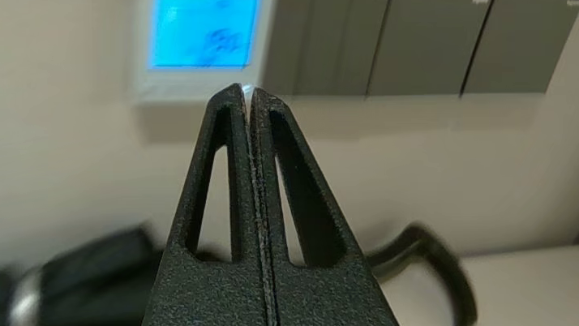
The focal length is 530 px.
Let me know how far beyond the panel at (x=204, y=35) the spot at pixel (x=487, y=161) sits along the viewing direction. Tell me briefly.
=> Around 18.7 cm deeper.
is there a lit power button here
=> No.
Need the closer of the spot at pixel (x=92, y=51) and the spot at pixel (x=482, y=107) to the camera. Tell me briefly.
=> Should be the spot at pixel (x=92, y=51).
